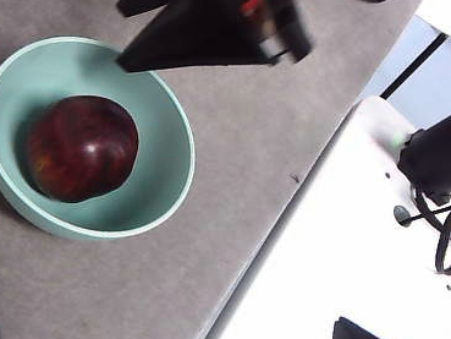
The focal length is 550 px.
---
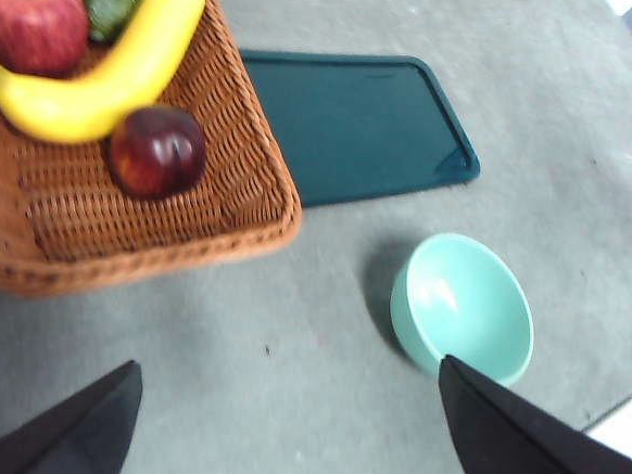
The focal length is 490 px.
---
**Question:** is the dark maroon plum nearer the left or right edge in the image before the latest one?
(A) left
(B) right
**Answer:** A

